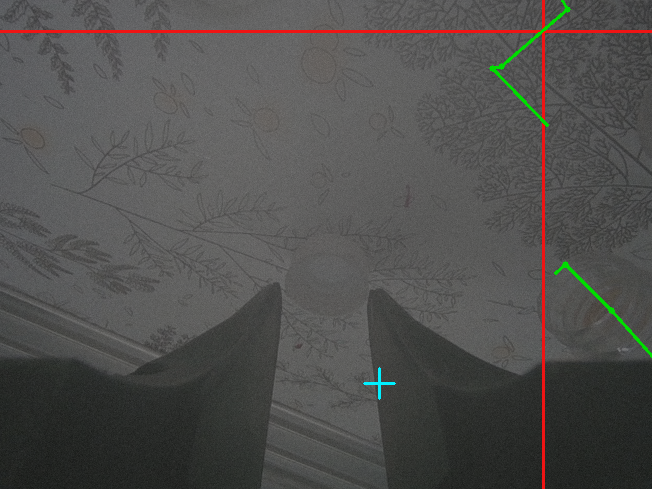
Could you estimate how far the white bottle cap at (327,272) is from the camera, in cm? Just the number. 15.1
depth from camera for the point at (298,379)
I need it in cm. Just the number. 20.6
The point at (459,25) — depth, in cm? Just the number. 11.0
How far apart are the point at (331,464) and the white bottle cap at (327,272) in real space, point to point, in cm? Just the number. 16.0
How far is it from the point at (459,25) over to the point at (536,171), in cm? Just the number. 5.2
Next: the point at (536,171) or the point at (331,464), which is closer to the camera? point at (536,171)
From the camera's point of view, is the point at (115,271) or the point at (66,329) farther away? point at (66,329)
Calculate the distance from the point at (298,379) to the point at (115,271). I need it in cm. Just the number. 10.0
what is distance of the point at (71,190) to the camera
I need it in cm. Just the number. 15.9
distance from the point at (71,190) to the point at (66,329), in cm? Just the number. 9.1
